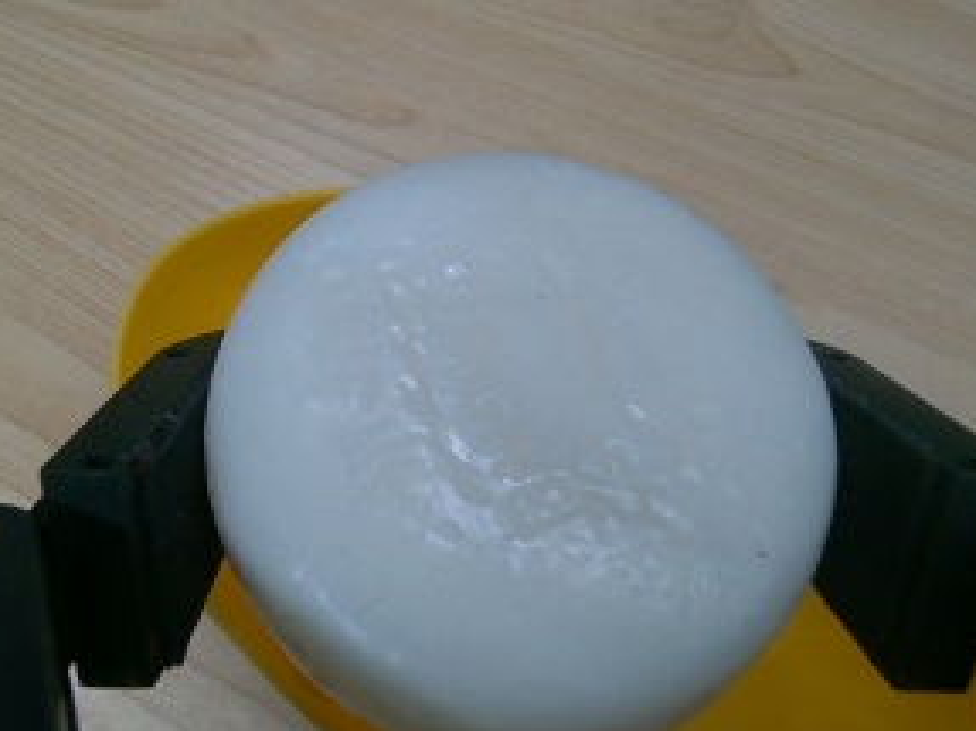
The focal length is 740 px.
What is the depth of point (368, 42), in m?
0.200
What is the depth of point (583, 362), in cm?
6.2
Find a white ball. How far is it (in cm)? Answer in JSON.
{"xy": [522, 440], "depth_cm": 6.0}
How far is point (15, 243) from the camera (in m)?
0.179
